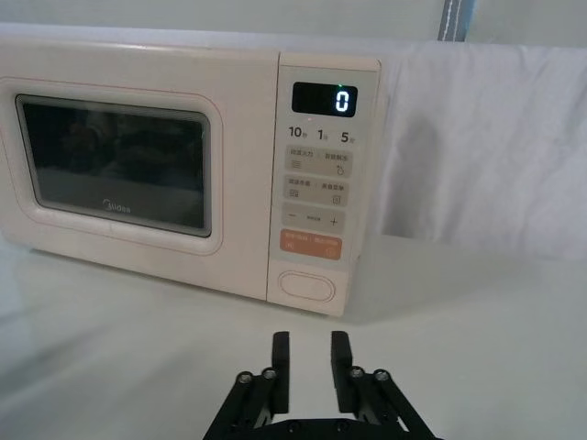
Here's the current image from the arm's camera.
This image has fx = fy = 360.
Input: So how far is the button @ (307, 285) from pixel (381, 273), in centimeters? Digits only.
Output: 15.9
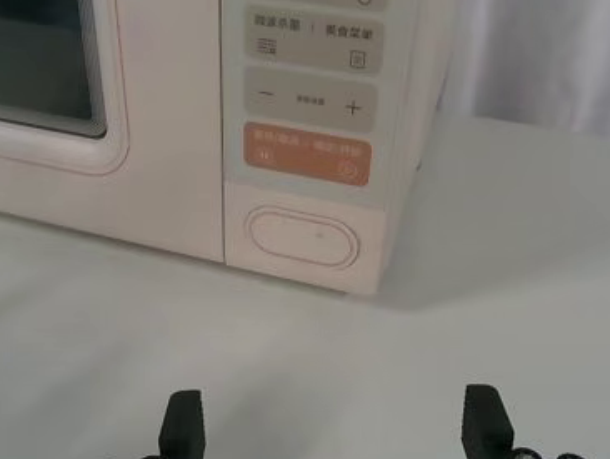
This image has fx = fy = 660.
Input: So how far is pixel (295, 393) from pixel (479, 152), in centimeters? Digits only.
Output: 26.8
